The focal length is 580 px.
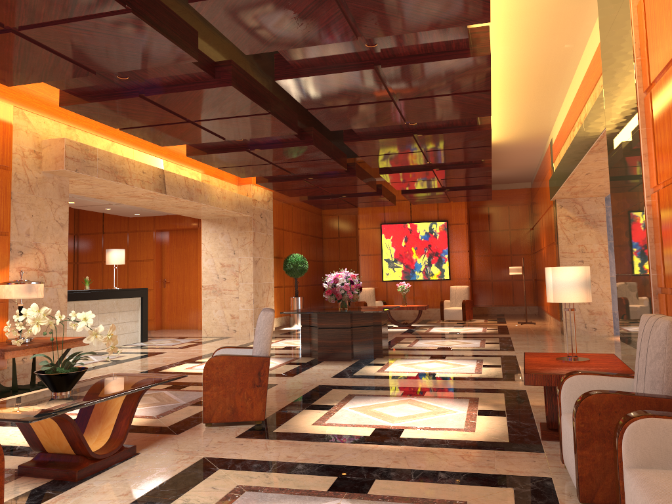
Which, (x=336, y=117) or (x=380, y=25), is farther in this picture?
(x=336, y=117)

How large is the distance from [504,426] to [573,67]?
19.0ft

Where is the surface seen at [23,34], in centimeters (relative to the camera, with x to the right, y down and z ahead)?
(-260, -161, 483)

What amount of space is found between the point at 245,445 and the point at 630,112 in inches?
166

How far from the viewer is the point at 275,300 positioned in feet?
51.1

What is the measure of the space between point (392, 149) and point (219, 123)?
3.00 meters

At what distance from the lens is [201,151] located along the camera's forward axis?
30.9 ft

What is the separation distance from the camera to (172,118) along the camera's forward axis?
23.9ft

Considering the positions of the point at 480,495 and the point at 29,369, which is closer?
the point at 480,495

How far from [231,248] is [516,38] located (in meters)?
8.32

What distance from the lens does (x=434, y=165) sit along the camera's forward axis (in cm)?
1122

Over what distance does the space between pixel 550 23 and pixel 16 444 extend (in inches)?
272

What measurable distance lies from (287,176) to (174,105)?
17.8ft

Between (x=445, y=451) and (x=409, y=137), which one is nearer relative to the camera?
(x=445, y=451)

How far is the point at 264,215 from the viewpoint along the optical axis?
14.2 m

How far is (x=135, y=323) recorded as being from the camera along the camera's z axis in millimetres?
12175

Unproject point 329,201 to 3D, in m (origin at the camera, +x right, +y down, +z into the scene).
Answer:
(-0.16, -0.71, 15.37)

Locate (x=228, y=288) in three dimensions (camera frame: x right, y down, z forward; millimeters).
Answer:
(-2507, 1386, 13505)

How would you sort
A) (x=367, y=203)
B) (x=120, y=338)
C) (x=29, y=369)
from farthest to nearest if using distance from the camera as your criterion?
(x=367, y=203) > (x=120, y=338) > (x=29, y=369)

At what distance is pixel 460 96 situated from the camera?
6681 mm

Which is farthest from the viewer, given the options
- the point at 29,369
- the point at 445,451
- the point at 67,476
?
the point at 29,369

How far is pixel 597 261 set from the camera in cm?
1150

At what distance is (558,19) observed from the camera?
6789mm
